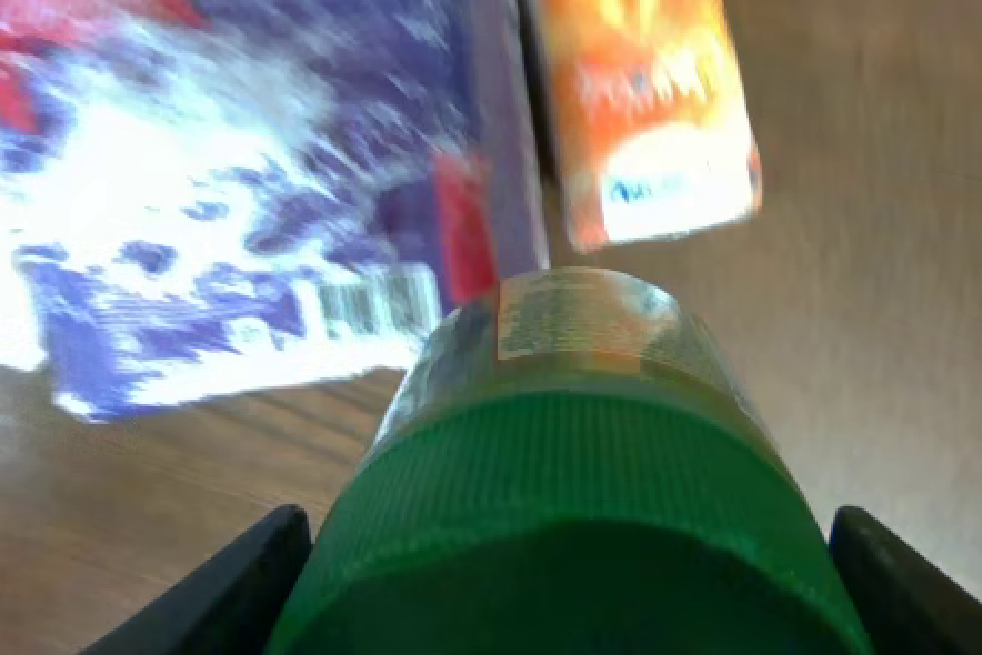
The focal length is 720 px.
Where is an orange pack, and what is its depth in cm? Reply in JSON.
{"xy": [654, 149], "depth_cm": 19.6}
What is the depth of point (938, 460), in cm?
23.1
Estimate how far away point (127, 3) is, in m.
0.163
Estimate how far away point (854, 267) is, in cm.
22.3
